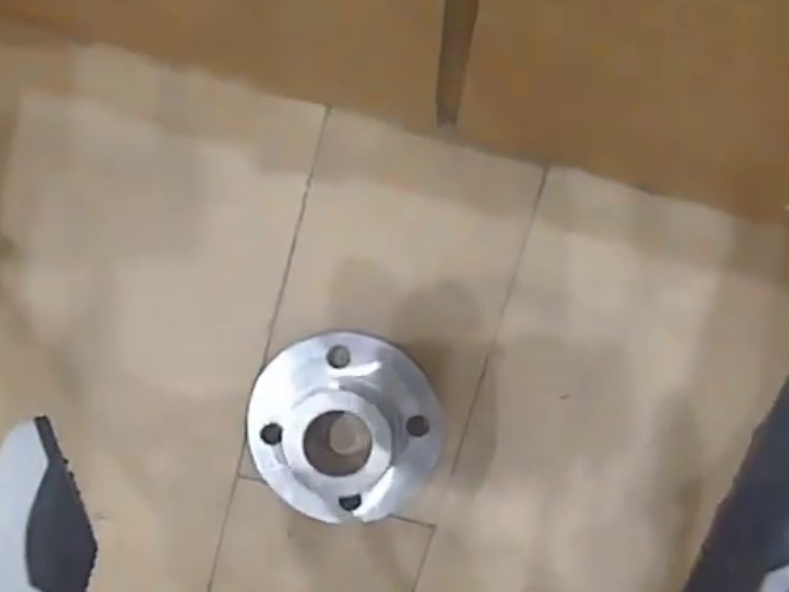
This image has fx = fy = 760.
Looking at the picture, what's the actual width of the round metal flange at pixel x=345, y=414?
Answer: 5.5 cm
